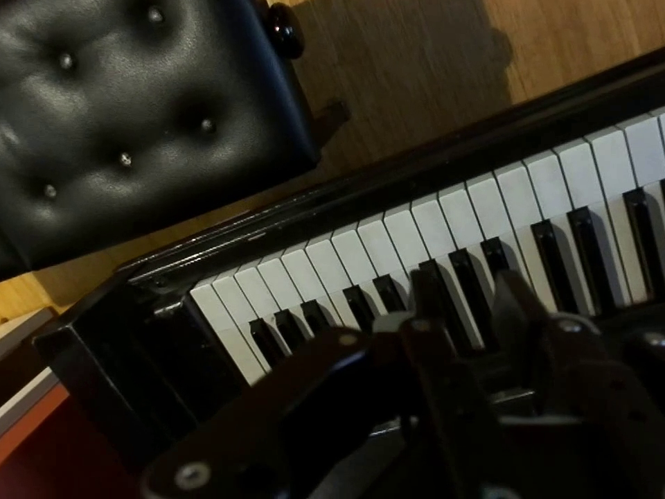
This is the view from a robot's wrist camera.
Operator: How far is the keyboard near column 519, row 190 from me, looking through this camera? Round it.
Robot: Roughly 0.38 metres from the viewpoint.
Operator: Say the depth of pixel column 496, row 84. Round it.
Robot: 1.05 metres.
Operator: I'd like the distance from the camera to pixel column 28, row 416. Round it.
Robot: Depth: 0.64 metres.
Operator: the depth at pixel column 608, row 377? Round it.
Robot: I'd estimate 0.09 metres.
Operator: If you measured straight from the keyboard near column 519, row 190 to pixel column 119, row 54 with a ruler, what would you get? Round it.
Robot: Around 0.55 metres.
